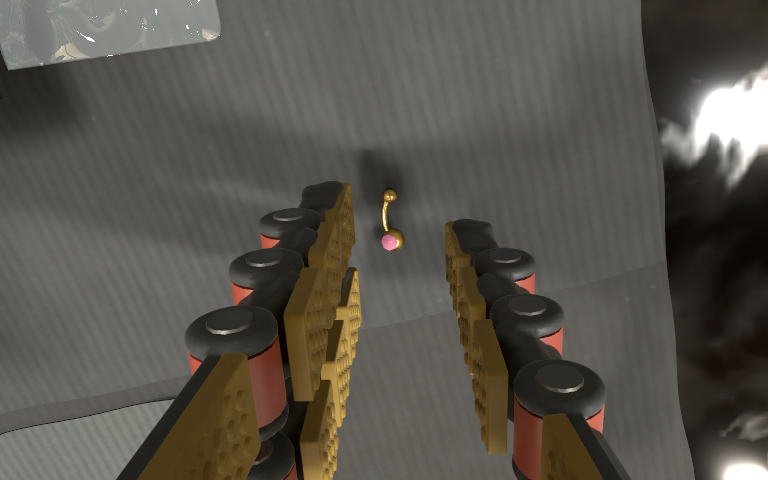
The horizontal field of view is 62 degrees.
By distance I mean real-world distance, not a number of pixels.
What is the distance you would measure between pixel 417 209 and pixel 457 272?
60 millimetres

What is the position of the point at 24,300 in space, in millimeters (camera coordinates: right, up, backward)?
(-131, -22, -233)

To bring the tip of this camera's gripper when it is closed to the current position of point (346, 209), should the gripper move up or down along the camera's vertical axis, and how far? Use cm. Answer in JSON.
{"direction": "up", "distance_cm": 1.9}

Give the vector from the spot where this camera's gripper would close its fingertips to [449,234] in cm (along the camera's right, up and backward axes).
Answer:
(1.3, 1.2, -0.7)

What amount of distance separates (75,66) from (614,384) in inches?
8.62

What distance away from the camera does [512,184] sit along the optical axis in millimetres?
213

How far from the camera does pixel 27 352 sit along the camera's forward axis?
0.24 m

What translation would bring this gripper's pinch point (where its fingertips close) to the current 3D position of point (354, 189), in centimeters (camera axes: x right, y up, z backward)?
(-1.4, 2.8, -4.7)

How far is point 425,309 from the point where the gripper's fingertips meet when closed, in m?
0.07

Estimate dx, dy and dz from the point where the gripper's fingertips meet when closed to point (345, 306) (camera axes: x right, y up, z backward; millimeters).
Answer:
(-14, -6, 3)

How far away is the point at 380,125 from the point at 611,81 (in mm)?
74

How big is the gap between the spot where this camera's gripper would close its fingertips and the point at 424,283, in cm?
6.0

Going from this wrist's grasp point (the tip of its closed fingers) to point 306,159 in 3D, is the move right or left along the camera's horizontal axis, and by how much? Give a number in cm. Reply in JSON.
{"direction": "left", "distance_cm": 3.0}

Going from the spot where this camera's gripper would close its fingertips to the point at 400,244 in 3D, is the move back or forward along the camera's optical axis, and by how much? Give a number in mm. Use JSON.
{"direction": "forward", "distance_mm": 47}

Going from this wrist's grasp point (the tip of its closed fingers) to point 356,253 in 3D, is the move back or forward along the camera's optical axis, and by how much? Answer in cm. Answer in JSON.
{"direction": "forward", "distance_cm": 5.6}

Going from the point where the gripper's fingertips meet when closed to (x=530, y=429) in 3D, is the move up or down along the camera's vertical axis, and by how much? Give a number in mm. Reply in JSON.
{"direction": "down", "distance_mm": 20}

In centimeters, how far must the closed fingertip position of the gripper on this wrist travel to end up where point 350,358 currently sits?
2.5

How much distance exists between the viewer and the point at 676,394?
0.24m

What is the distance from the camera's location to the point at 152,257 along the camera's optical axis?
0.23 m

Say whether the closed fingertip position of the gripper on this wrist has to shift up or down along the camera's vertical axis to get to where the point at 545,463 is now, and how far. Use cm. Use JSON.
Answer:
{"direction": "down", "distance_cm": 2.4}
